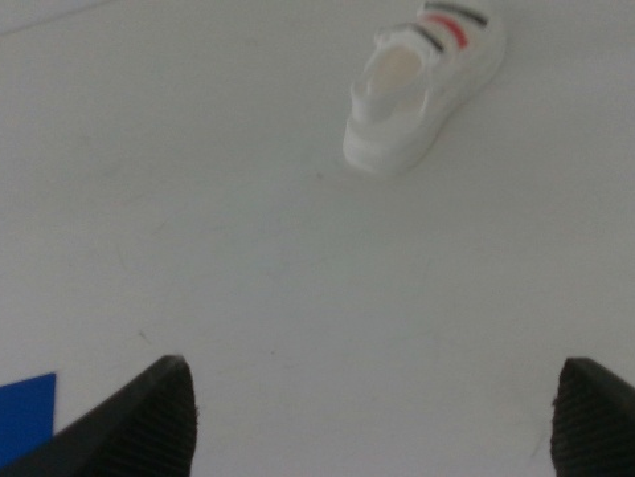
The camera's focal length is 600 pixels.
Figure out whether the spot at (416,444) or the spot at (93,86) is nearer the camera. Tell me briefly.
The spot at (416,444), it seems.
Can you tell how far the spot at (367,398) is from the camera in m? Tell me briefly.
Roughly 0.287 m from the viewpoint.
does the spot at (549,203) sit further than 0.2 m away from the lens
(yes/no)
Yes.
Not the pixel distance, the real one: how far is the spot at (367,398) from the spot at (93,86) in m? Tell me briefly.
That's roughly 0.305 m.
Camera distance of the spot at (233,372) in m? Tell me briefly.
It's about 0.311 m away.
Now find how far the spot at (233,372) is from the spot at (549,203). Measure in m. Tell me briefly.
Roughly 0.187 m.
